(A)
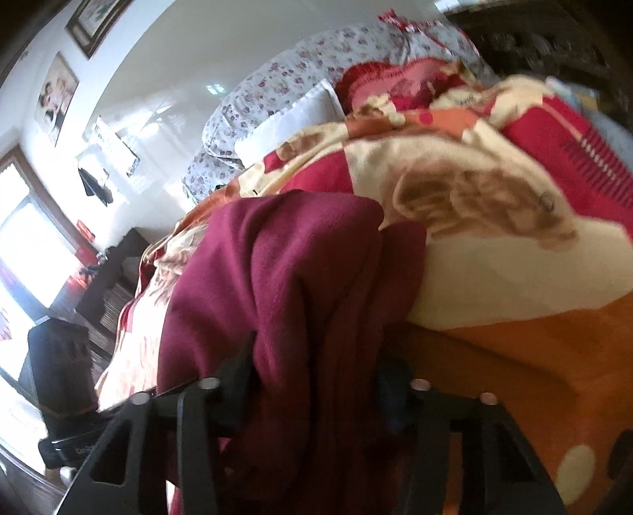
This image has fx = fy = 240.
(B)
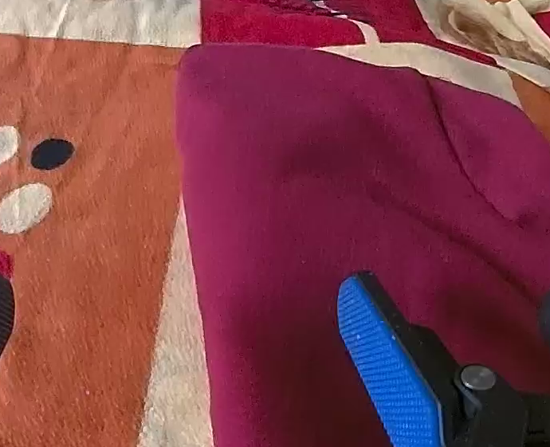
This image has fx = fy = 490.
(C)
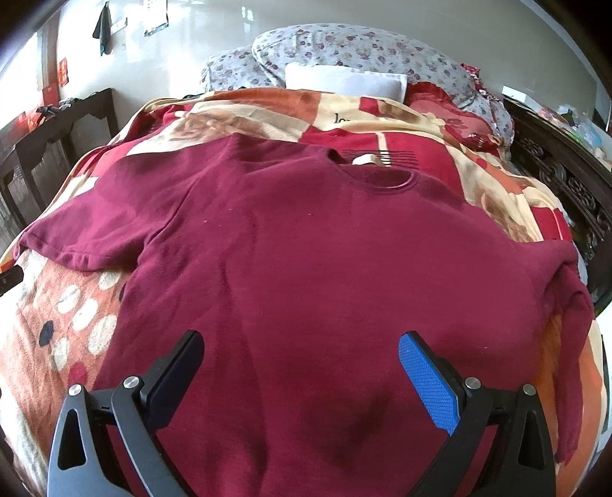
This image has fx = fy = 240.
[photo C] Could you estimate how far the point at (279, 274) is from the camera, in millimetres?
Approx. 163 mm.
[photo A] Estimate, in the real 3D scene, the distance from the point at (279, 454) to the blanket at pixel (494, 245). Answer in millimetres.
Approx. 175 mm.
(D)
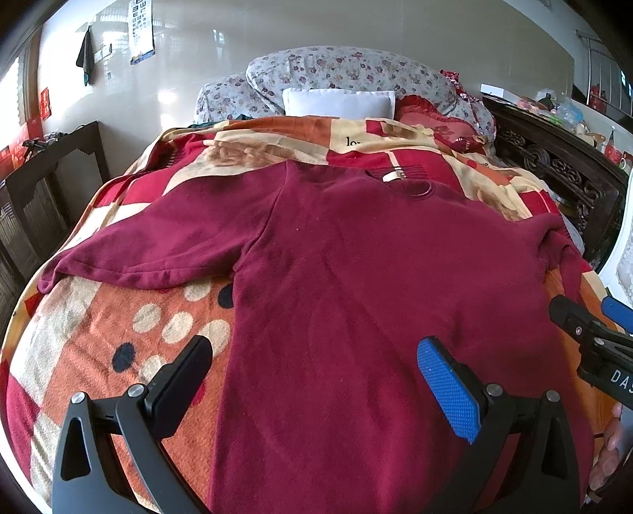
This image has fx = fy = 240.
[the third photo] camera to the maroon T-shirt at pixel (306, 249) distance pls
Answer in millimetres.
Approx. 171 mm.
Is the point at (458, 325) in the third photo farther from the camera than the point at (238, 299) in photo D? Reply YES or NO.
NO.
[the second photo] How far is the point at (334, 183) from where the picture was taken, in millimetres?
Approx. 196 mm.
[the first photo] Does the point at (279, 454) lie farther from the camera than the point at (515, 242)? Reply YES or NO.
NO.
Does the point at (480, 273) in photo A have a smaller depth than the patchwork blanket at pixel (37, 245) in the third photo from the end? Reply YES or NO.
YES.
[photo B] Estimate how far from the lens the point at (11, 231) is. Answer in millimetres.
Approx. 241 mm.
